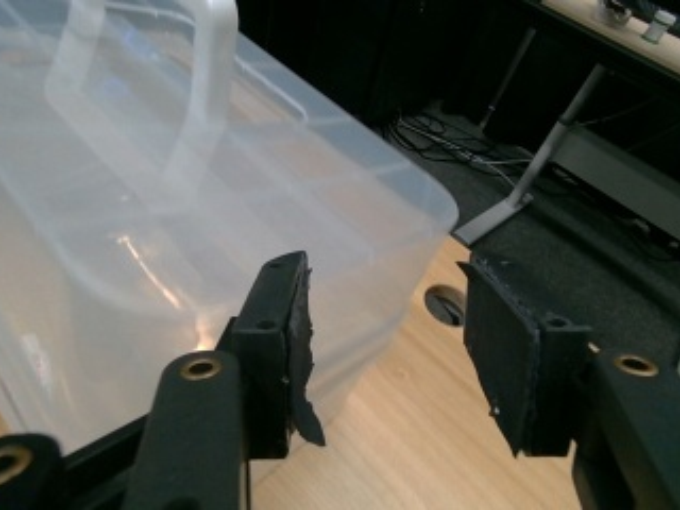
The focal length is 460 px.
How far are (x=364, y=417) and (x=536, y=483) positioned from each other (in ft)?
0.440

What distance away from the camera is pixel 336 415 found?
32.5cm

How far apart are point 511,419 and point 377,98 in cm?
170.9

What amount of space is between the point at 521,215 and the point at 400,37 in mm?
777

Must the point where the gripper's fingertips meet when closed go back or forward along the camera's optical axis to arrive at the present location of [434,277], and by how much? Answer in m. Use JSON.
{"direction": "forward", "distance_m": 0.338}

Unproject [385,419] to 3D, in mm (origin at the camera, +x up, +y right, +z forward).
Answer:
(-120, 34, 335)

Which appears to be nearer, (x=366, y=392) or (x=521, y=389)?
(x=521, y=389)

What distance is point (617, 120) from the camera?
62.75 inches

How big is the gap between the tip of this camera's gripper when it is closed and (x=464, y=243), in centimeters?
143.7

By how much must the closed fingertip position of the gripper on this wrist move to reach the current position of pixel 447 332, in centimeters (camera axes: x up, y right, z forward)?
(-6.0, 8.4, 29.4)

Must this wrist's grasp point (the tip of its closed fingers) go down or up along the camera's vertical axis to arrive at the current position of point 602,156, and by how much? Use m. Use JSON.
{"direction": "up", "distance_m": 0.323}

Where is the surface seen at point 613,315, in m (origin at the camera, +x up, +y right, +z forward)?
(-0.196, 0.882, 1.463)

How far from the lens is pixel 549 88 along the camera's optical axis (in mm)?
1839

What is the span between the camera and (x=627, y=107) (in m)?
1.544

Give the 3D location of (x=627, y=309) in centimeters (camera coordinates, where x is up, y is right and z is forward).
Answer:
(-18.0, 95.6, 150.1)

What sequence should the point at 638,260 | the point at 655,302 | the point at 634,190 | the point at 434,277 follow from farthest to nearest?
1. the point at 638,260
2. the point at 655,302
3. the point at 634,190
4. the point at 434,277

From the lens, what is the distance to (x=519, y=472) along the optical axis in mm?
331

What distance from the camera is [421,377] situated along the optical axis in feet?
1.205

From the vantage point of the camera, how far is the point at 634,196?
1441mm

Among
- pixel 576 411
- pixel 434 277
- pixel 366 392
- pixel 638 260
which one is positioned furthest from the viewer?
pixel 638 260

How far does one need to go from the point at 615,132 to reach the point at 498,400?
1863 millimetres

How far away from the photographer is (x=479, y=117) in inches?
82.72

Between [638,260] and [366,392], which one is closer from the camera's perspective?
[366,392]

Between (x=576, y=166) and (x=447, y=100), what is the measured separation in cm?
80.8

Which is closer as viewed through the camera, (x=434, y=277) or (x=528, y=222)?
(x=434, y=277)

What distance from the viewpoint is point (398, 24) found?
4.858 ft

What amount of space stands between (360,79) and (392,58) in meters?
0.132
